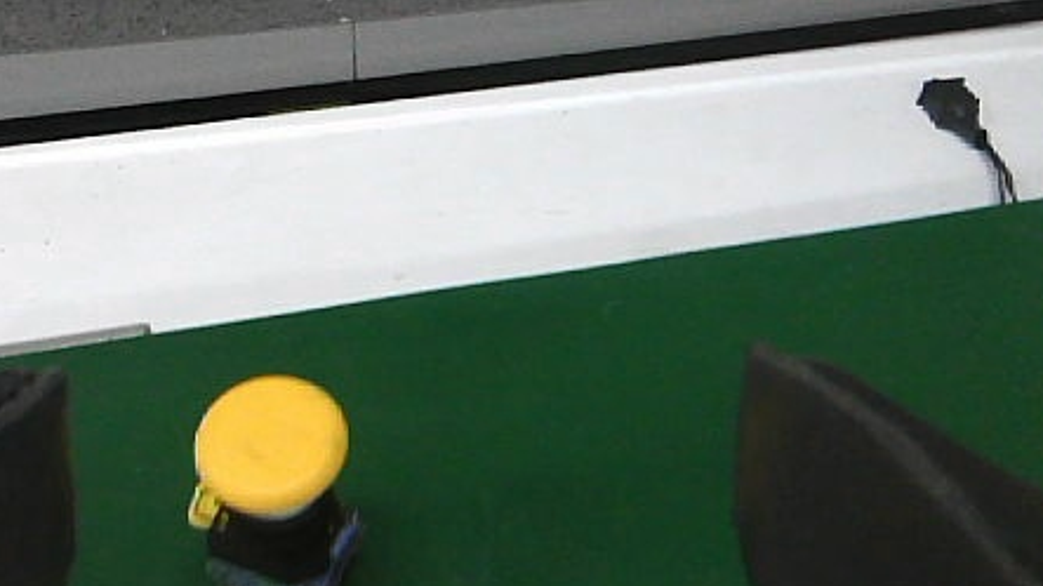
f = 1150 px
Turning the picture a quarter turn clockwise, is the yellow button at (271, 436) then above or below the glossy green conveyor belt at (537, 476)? above
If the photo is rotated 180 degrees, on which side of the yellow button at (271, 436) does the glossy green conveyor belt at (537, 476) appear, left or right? left
